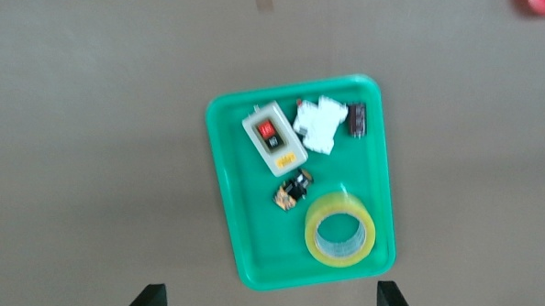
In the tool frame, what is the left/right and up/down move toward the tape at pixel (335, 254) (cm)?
7.3 cm right / 13.4 cm down
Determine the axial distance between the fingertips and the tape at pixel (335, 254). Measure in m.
0.402 m
